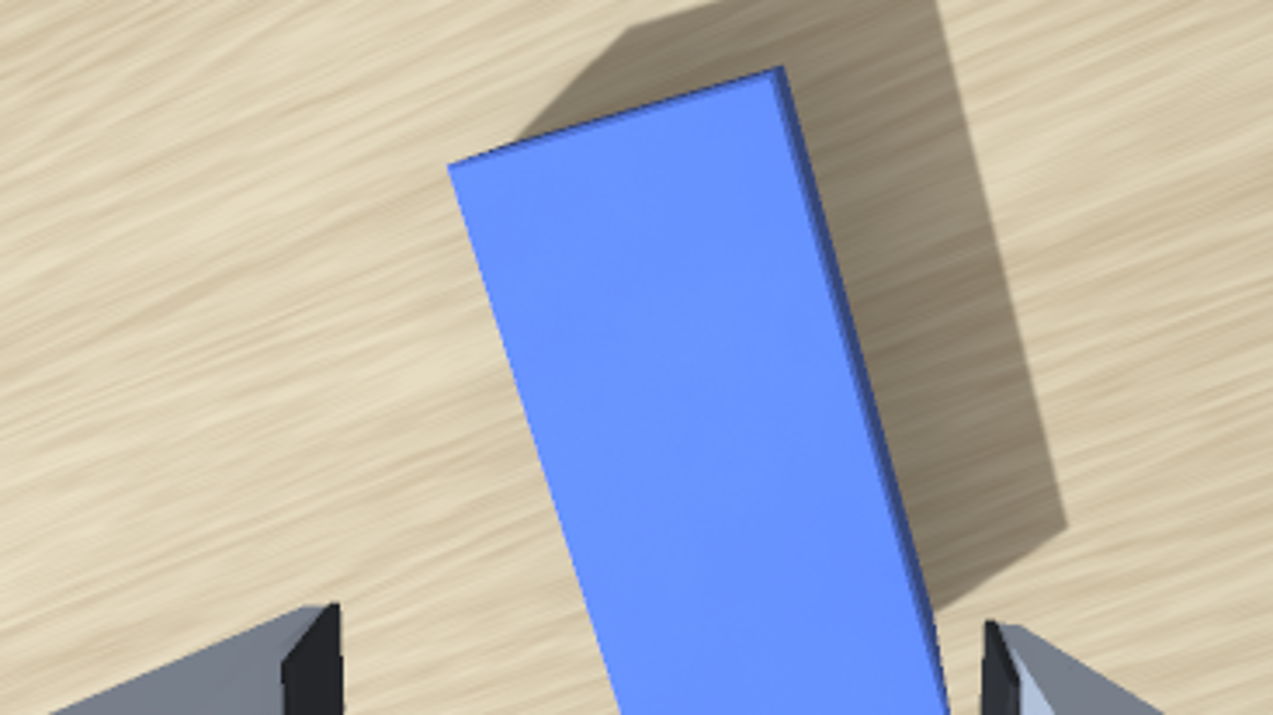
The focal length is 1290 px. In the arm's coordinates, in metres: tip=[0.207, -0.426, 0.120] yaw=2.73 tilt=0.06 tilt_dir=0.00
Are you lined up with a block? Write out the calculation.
Block: at (709, 428)
Where the gripper would land: (733, 394)
Offset right in the picture ≈ -0.005 m
Offset up in the picture ≈ -0.006 m
Picture right, in the arm's axes = (cos(yaw), sin(yaw)) = (cos(2.73), sin(2.73)) = (-0.916, 0.400)
Picture up, in the arm's axes = (-sin(yaw), cos(yaw)) = (-0.400, -0.916)
Move = offset right · picture right + offset up · picture up = -0.005 · (-0.916, 0.400) + (-0.006) · (-0.400, -0.916) = (0.007, 0.003) m
Target = tip + move = (0.207, -0.426) + (0.007, 0.003) = (0.214, -0.423) m
Length of the move = √(0.007² + 0.003²) = 0.008 m
Lined up (within 0.02 m)? 0.008 < 0.02, so yes
